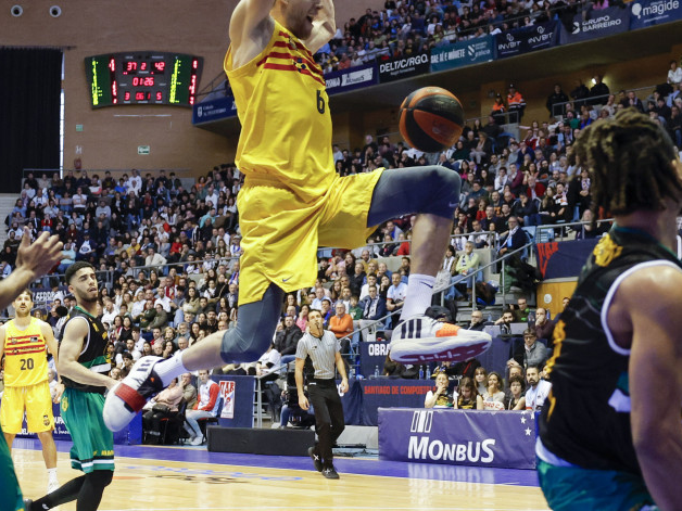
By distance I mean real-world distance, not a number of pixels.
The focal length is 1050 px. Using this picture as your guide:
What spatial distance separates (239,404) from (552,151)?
8203 mm

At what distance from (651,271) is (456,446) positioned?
10727 millimetres

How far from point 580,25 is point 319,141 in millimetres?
17978

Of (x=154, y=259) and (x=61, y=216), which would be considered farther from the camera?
(x=61, y=216)

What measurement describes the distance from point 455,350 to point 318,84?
1.53m

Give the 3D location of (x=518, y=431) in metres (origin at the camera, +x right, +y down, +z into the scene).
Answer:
(2.08, 2.06, 12.30)

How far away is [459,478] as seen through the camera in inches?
455

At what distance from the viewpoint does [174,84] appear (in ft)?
111

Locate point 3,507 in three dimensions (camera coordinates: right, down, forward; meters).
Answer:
(-1.15, 0.86, 3.58)

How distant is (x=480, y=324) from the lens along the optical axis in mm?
14731

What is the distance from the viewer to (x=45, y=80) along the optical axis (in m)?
34.4

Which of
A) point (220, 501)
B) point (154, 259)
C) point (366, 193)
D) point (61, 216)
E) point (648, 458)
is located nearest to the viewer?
point (648, 458)

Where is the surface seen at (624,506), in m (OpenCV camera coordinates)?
(0.75, 0.66, 2.77)

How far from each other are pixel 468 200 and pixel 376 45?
871 cm

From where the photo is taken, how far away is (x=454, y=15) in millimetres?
25857

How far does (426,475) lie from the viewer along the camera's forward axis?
11.9 meters

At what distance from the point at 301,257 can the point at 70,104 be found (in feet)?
102

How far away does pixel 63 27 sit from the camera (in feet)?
113

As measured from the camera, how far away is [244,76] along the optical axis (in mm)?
5132

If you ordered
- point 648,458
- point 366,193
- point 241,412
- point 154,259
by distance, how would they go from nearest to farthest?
point 648,458, point 366,193, point 241,412, point 154,259

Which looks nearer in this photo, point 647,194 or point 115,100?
point 647,194

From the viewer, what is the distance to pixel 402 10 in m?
28.3

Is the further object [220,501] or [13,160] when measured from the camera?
[13,160]
